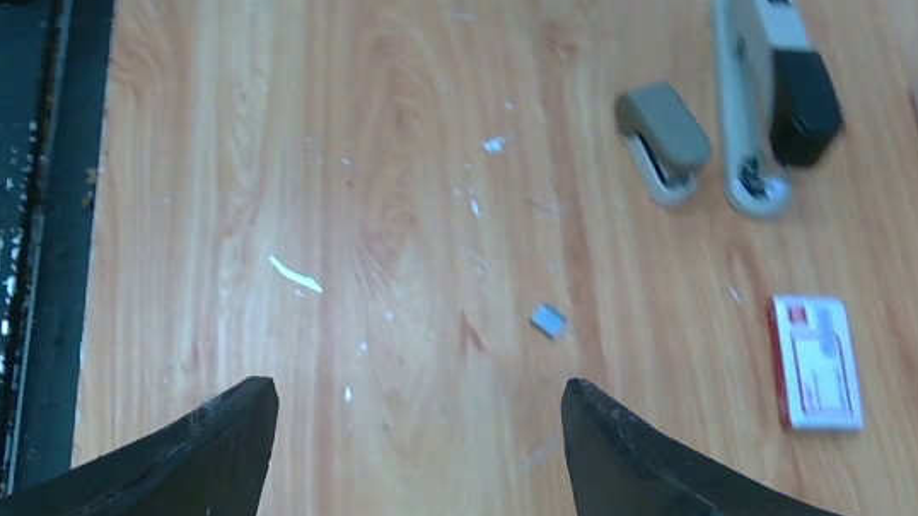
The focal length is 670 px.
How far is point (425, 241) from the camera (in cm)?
36.9
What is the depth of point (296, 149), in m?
0.382
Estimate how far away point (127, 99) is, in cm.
38.7
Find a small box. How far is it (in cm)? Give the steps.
Location: (809, 327)
Edge pixels: (808, 296), (823, 430)
Apparent span = √((823 − 808)² + (430 − 296)²) = 135 px
Actual span ≈ 7.1 cm
Depth = focal length × actual span / apparent span = 670 × 7.1 / 135 = 35.2 cm
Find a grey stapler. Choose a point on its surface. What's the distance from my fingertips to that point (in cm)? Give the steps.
Where the fingertips would meet: pixel (416, 397), depth ≈ 14.9 cm
Grey stapler: pixel (668, 144), depth ≈ 34.9 cm
Forward = object depth − fingertip depth = 34.9 − 14.9 = 20.0 cm
Right of the fingertips ≈ 12.4 cm
Down from the fingertips ≈ -10.7 cm
Total distance = √(forward² + right² + down²) = √(20.0² + 12.4² + (-10.7)²) = 25.9 cm
